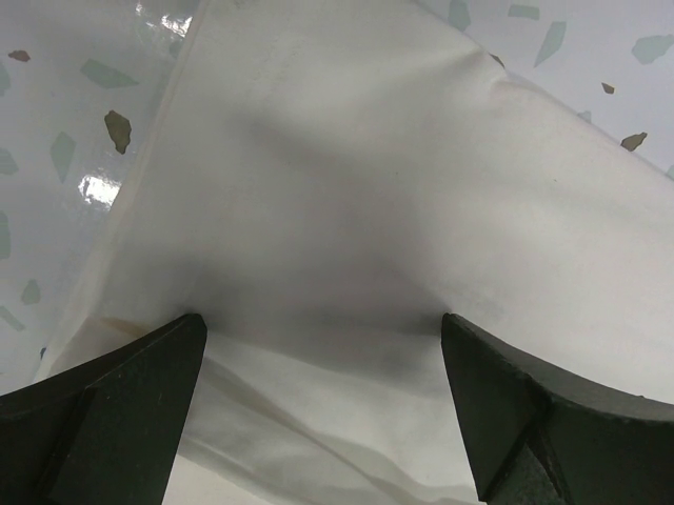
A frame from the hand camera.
In the gripper's forward direction, the gap from the tips to the white cloth seen at (350, 179) measures 32 millimeters.
